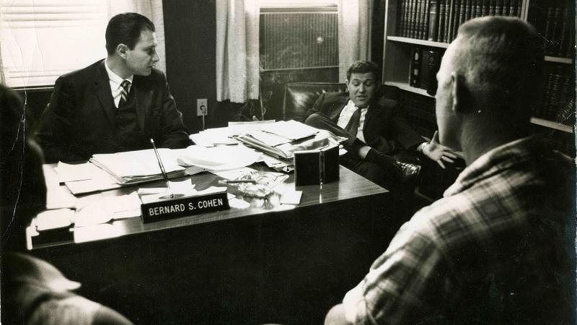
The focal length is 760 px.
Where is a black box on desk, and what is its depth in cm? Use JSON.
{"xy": [316, 166], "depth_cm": 244.9}
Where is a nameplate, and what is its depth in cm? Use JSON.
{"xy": [183, 206], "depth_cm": 222.0}
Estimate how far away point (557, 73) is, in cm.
302.9
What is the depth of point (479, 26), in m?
1.74
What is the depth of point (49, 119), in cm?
298.0
